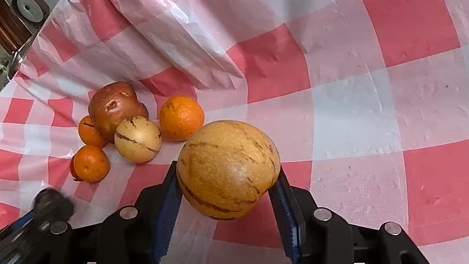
What depth would a depth sensor at the camera report for the brown fruit at pixel column 114, row 102? In inches, please.
Around 8.9 in.
So how far away from us is the striped golden fruit at pixel column 227, row 166 in this picture? In inches, please.
Around 3.7 in.
Teleop here, how wide is the striped golden fruit at pixel column 227, row 166 so I can set the jaws? In inches, please.
Around 1.6 in.
